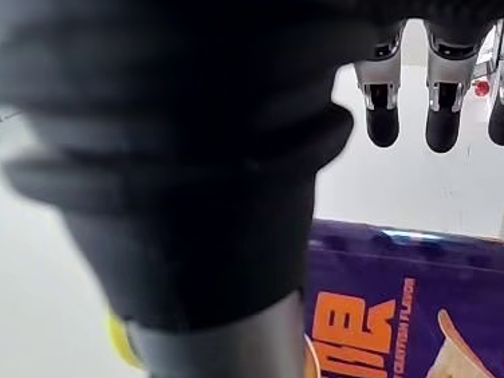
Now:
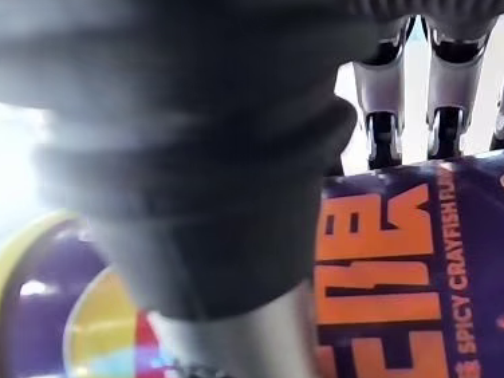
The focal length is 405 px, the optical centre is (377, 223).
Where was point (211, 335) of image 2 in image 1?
on the gripper
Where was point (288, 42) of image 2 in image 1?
on the gripper
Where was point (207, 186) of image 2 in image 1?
on the gripper
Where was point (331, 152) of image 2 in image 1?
on the gripper
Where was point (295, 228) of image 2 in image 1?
on the gripper
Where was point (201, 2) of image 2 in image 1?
on the gripper
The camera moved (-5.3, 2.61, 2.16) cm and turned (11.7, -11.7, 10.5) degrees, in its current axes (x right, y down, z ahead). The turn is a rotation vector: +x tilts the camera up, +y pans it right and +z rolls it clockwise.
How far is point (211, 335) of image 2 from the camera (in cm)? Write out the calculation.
In image 1: it moves with the camera, so can't triangulate
Depth: about 6.2 cm
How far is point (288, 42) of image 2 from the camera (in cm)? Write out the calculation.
In image 1: it moves with the camera, so can't triangulate
Depth: about 4.8 cm
